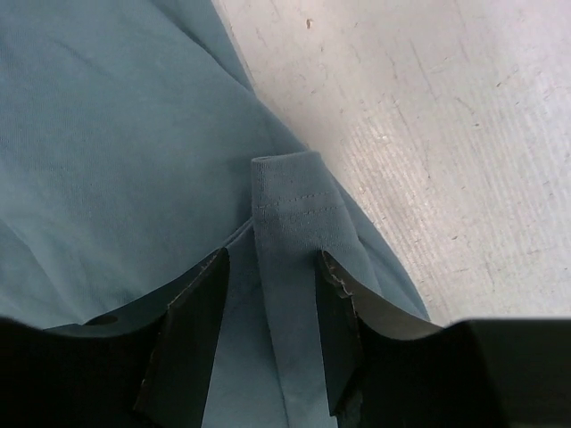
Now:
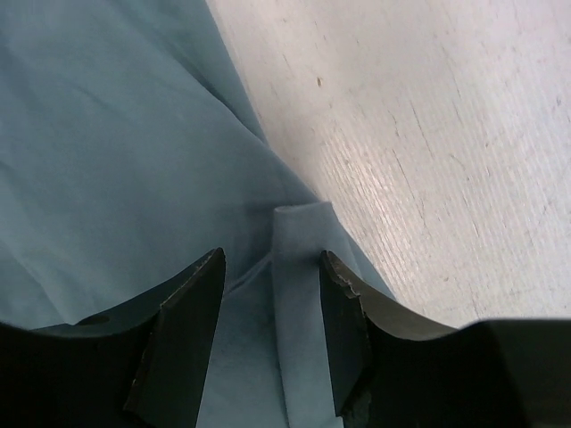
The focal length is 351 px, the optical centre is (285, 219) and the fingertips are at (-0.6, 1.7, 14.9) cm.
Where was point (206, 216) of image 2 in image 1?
[193, 172]
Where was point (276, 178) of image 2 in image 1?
[263, 130]
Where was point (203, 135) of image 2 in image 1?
[186, 85]
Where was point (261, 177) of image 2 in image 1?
[248, 129]
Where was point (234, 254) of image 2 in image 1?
[222, 214]
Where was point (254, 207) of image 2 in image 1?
[241, 161]
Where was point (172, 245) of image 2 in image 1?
[158, 204]
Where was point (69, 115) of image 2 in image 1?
[48, 70]
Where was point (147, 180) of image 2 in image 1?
[131, 136]
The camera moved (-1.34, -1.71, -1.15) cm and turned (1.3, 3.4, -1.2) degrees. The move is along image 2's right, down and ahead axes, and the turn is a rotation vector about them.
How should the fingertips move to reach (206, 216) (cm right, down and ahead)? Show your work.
In image 1: (193, 172)
Lens distortion: small
With the camera's turn undone = (193, 172) rotated by (-1.3, -3.4, 1.2) degrees = (172, 177)
Disparity in y = 177 − 216 = -39 px
Pixels from centre = 177 − 219 = -42 px
Depth = (focal length × move down − pixels from centre × move ahead) / disparity = (351 × (-1.71) − (-42) × (-1.15)) / (-39) = (-600.21 − 48.3) / (-39) = -648.51 / (-39) = 16.6 cm
Right of the camera = (x − centre x) × depth / focal length = (206 − 285) × 16.6 / 351 = -3.7 cm
Down from the camera = (y − centre y) × depth / focal length = (216 − 219) × 16.6 / 351 = -0.1 cm
Offset = (right, down, depth) − fingertips = (-3.7, -0.1, 16.6) − (-0.6, 1.7, 14.9) = (-3.1, -1.8, 1.7) cm
Between the fingers? no
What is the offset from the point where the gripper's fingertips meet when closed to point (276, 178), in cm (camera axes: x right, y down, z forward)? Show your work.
In image 1: (263, 130)
Lens distortion: small
With the camera's turn undone = (263, 130) rotated by (-1.3, -3.4, 1.2) degrees = (244, 137)
Disparity in y = 137 − 178 = -41 px
Pixels from centre = 137 − 219 = -82 px
Depth = (focal length × move down − pixels from centre × move ahead) / disparity = (351 × (-1.71) − (-82) × (-1.15)) / (-41) = (-600.21 − 94.3) / (-41) = -694.51 / (-41) = 16.9 cm
Right of the camera = (x − centre x) × depth / focal length = (276 − 285) × 16.9 / 351 = -0.4 cm
Down from the camera = (y − centre y) × depth / focal length = (178 − 219) × 16.9 / 351 = -2.0 cm
Offset = (right, down, depth) − fingertips = (-0.4, -2.0, 16.9) − (-0.6, 1.7, 14.9) = (0.2, -3.7, 2.0) cm
Between the fingers? no
